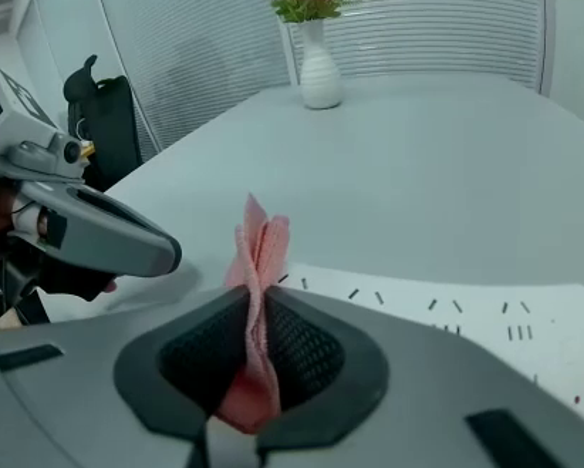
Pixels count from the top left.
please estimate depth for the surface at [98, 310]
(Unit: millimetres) About 167mm.
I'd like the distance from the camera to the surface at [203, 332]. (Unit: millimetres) About 76mm.
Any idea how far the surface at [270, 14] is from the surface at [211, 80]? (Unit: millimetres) About 486mm.
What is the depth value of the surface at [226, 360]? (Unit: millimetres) About 97mm.
